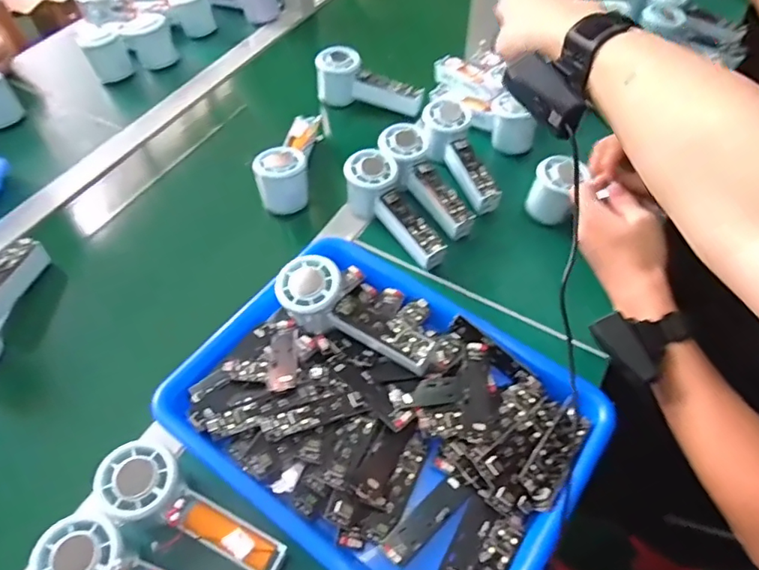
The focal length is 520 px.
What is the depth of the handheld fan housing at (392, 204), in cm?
58.4
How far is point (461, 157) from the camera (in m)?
0.612
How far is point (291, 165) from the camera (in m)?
0.618
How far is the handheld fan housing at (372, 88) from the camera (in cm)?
72.8
